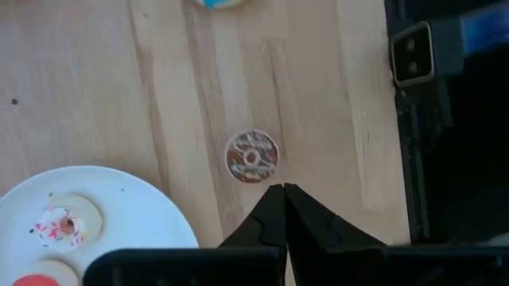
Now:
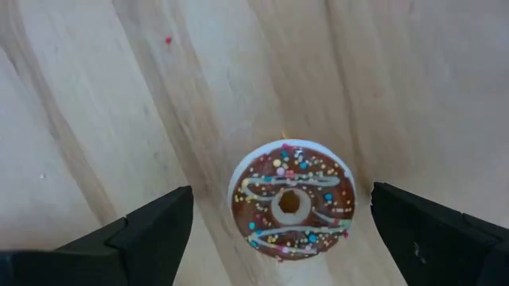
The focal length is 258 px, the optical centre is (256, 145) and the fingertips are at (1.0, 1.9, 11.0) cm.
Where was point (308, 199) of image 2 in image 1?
[259, 155]
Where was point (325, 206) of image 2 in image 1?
[265, 158]
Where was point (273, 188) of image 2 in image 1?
[245, 147]
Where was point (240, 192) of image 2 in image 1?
[232, 147]
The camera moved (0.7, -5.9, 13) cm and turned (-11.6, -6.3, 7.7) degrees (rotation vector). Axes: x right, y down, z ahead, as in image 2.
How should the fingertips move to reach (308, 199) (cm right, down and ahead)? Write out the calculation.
Match in image 1: (259, 155)
Lens distortion: small
With the camera's turn undone = (259, 155) rotated by (11.6, 6.3, -7.7) degrees = (286, 100)
Parallax in y = 100 - 199 = -99 px
Pixels from centre = 100 - 145 = -45 px
Depth = (focal length * move down - pixels from centre * move ahead) / parallax = (258 * (-5.9) - (-45) * 13) / (-99) = (-1522.2 - (-585)) / (-99) = -937.2 / (-99) = 9.5 cm
Right of the camera = (x - centre x) * depth / focal length = (308 - 256) * 9.5 / 258 = 1.9 cm
Down from the camera = (y - centre y) * depth / focal length = (199 - 145) * 9.5 / 258 = 2.0 cm
Offset = (right, down, depth) - fingertips = (1.9, 2.0, 9.5) - (1.0, 1.9, 11.0) = (0.9, 0.1, -1.5) cm
Between the fingers? yes
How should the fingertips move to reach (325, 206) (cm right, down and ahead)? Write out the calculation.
Match in image 1: (265, 158)
Lens distortion: small
With the camera's turn undone = (265, 158) rotated by (11.6, 6.3, -7.7) degrees = (292, 102)
Parallax in y = 102 - 206 = -104 px
Pixels from centre = 102 - 145 = -43 px
Depth = (focal length * move down - pixels from centre * move ahead) / parallax = (258 * (-5.9) - (-43) * 13) / (-104) = (-1522.2 - (-559)) / (-104) = -963.2 / (-104) = 9.3 cm
Right of the camera = (x - centre x) * depth / focal length = (325 - 256) * 9.3 / 258 = 2.5 cm
Down from the camera = (y - centre y) * depth / focal length = (206 - 145) * 9.3 / 258 = 2.2 cm
Offset = (right, down, depth) - fingertips = (2.5, 2.2, 9.3) - (1.0, 1.9, 11.0) = (1.5, 0.3, -1.7) cm
Between the fingers? yes
